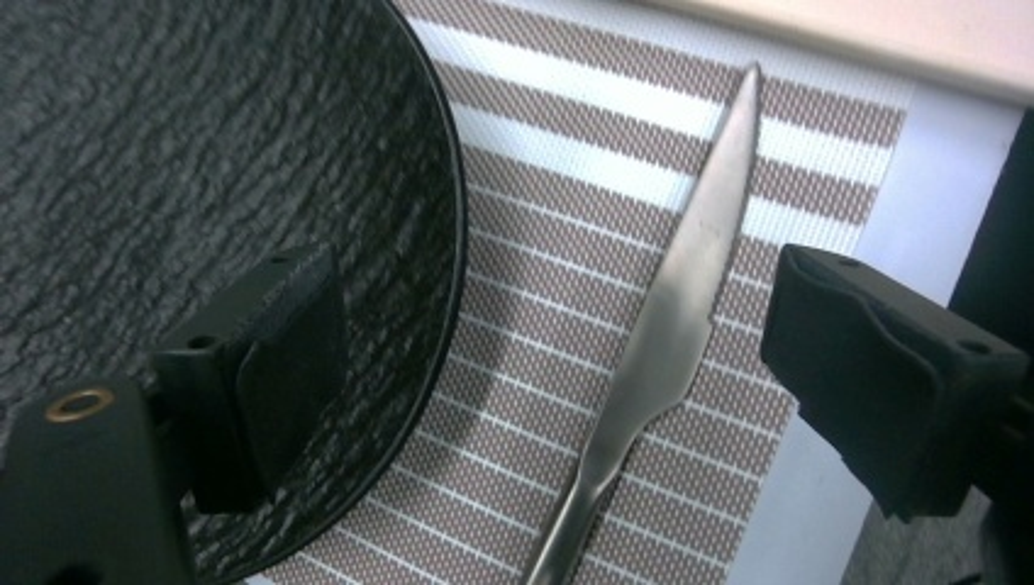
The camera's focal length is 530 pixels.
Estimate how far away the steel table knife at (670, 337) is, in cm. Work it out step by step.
True span ≈ 2.0 cm
Endpoints: (638, 323), (703, 351)
Span in the image = sqrt((703 - 638)^2 + (351 - 323)^2) = 71 px
Distance = focal length * true span / span in the image = 530 * 2.0 / 71 = 14.9 cm
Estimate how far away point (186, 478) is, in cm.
6.8
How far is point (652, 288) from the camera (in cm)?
15.3
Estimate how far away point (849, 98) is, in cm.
14.6
